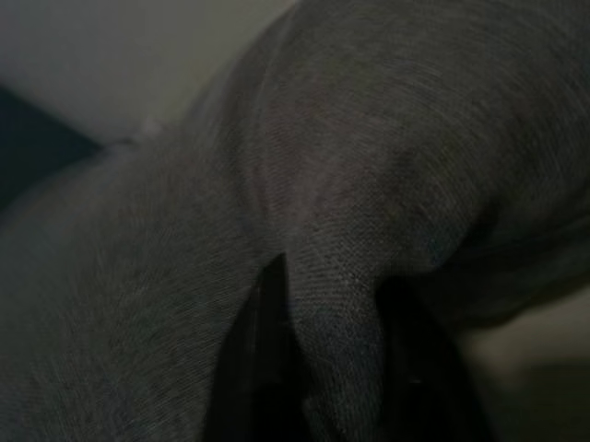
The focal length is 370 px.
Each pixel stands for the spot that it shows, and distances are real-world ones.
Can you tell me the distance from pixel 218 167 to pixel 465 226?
0.079 meters

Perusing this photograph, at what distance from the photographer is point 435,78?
0.275 ft

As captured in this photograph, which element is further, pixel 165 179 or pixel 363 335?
pixel 165 179

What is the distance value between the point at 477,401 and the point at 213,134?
0.109 m

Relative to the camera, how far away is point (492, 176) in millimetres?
80

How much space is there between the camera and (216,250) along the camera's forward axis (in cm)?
11.2

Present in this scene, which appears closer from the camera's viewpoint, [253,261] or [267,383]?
[267,383]

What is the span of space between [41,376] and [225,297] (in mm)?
62

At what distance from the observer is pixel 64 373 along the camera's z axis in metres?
0.106

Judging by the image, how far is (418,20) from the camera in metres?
0.092

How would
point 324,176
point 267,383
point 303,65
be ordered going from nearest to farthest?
point 267,383 < point 324,176 < point 303,65

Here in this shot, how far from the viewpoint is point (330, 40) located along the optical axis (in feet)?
0.359

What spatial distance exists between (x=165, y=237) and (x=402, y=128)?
8.0 centimetres

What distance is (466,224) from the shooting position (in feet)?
0.260

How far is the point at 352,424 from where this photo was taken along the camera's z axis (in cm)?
7.2

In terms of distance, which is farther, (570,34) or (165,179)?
(165,179)

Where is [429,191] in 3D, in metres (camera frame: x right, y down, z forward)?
(0.027, -0.005, 0.077)

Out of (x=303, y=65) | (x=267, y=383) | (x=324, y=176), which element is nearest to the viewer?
(x=267, y=383)

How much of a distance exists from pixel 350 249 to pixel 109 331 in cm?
7.8

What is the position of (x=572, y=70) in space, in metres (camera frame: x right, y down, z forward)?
(0.058, -0.030, 0.079)

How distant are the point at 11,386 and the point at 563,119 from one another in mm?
166

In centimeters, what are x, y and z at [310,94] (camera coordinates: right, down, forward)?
(0.4, -3.5, 10.8)

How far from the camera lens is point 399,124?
0.271 feet
